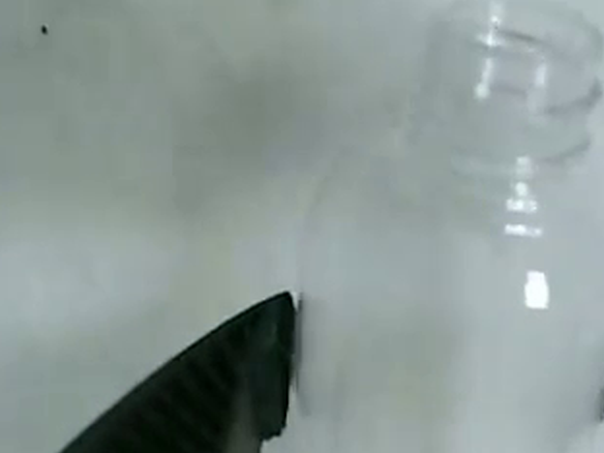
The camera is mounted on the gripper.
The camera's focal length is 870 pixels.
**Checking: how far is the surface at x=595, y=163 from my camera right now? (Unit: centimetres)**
13.9 cm, roughly.

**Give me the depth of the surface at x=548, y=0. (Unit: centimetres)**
That's 13.0 cm.

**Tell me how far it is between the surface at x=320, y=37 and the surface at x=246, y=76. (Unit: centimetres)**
That's roughly 1.2 cm.

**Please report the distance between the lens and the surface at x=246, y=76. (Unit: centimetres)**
Roughly 13.1 cm.

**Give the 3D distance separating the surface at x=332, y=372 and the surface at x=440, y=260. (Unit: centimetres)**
~2.6 cm

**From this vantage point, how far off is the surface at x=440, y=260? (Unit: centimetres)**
14.0 cm from the camera.

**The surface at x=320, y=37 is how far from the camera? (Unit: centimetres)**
The depth is 13.1 cm.

